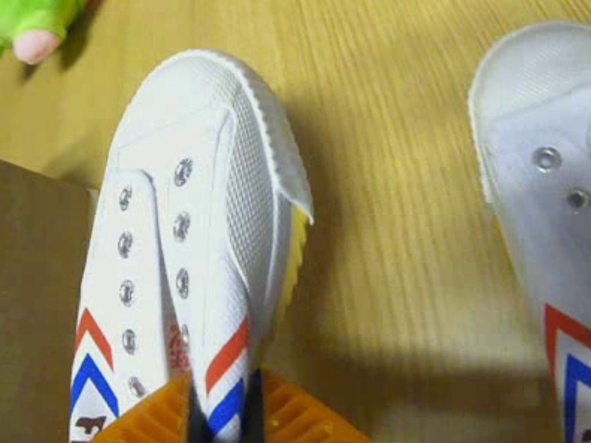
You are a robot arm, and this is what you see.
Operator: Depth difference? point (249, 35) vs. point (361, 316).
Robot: Around 0.069 metres
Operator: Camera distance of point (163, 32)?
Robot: Around 0.352 metres
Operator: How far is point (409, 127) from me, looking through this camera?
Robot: Around 0.239 metres
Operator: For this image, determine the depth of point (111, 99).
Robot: Around 0.373 metres
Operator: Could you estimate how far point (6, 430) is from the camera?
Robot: Around 0.223 metres
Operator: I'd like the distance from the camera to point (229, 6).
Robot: Around 0.317 metres
